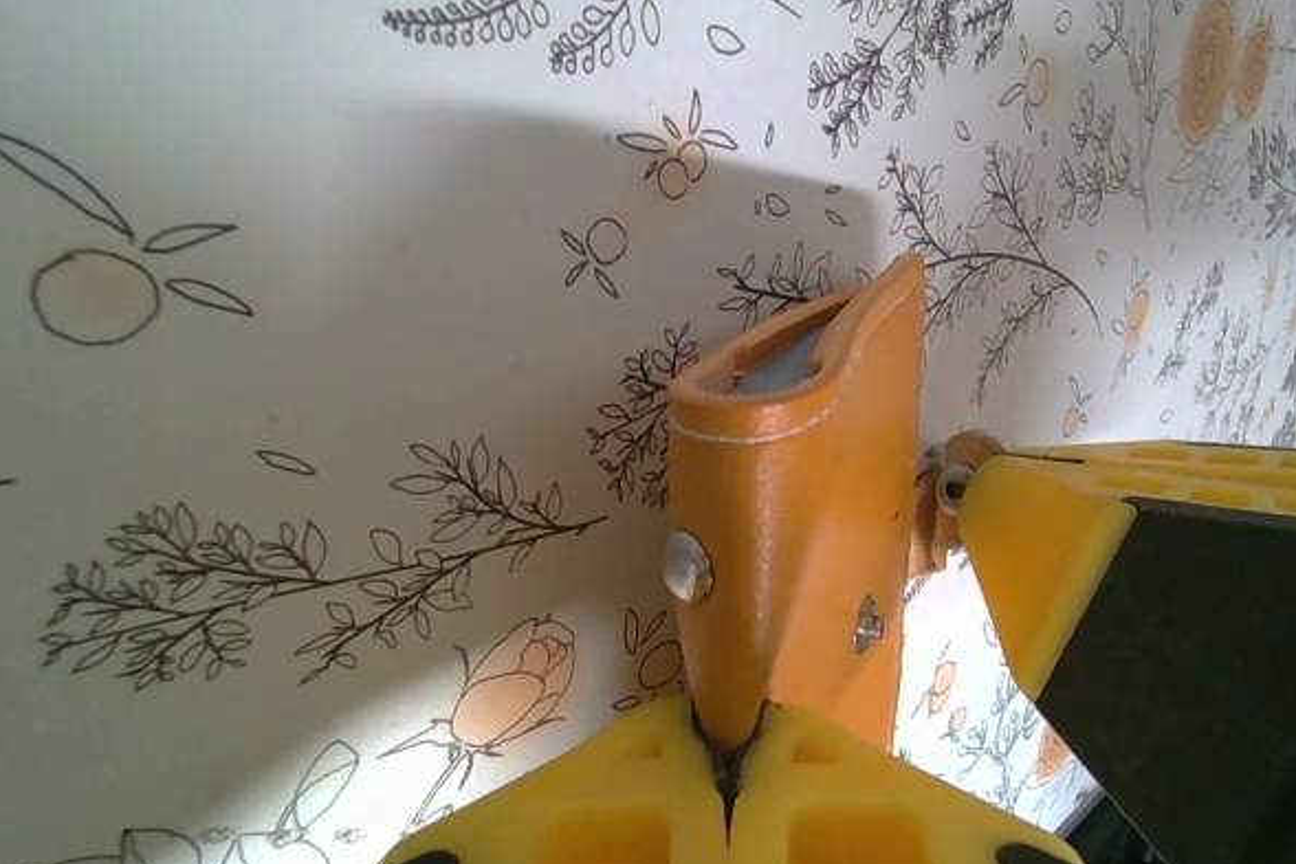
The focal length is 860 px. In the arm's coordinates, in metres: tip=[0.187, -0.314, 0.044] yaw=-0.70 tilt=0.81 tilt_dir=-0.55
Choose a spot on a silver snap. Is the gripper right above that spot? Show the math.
Silver snap: pixel (692, 561)
Where the gripper would land: (556, 645)
Error right in the image ≈ -0.008 m (measured parallel to the ground, though from here the point appears right of the landing spot)
Error up in the image ≈ 0.028 m
Image right, in the arm's axes = (cos(yaw), sin(yaw)) = (cos(-0.70), sin(-0.70)) = (0.765, -0.644)
Image up, in the arm's axes = (-sin(yaw), cos(yaw)) = (0.644, 0.765)
Move = error right * image right + error up * image up = -0.008 * (0.765, -0.644) + 0.028 * (0.644, 0.765) = (0.012, 0.027) m
New position = tip + move = (0.187, -0.314) + (0.012, 0.027) = (0.199, -0.287) m
Distance to move = sqrt(0.012^2 + 0.027^2) = 0.030 m
Lined up (within 0.02 m)? 0.030 >= 0.02, so no
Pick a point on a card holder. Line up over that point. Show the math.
Card holder: pixel (791, 548)
Where the gripper would land: (556, 645)
Error right in the image ≈ 0.001 m
Error up in the image ≈ 0.027 m
Image right, in the arm's axes = (cos(yaw), sin(yaw)) = (cos(-0.70), sin(-0.70)) = (0.765, -0.644)
Image up, in the arm's axes = (-sin(yaw), cos(yaw)) = (0.644, 0.765)
Move = error right * image right + error up * image up = 0.001 * (0.765, -0.644) + 0.027 * (0.644, 0.765) = (0.018, 0.020) m
New position = tip + move = (0.187, -0.314) + (0.018, 0.020) = (0.205, -0.294) m
Distance to move = sqrt(0.018^2 + 0.020^2) = 0.027 m
Already lined up (within 0.02 m)? 0.027 >= 0.02, so no
